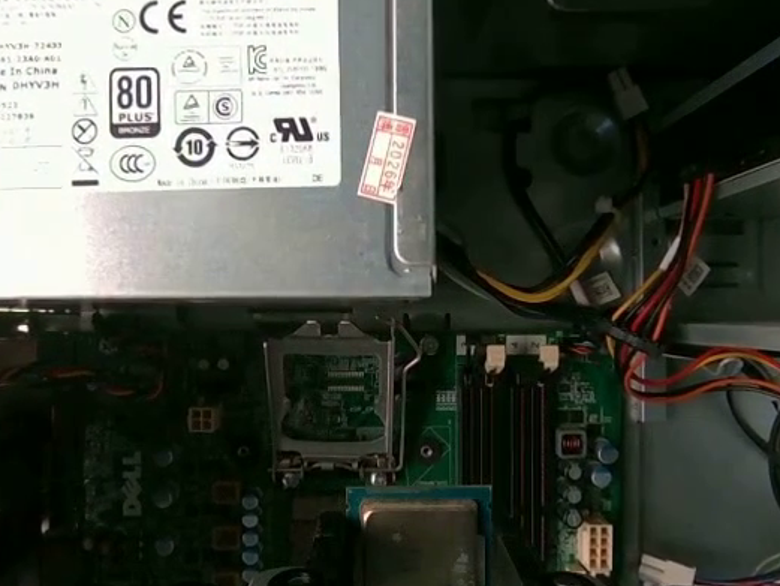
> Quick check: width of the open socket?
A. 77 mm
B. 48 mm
B.
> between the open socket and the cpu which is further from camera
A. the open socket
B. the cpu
A.
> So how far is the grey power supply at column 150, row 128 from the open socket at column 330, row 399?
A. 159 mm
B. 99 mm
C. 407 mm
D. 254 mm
A.
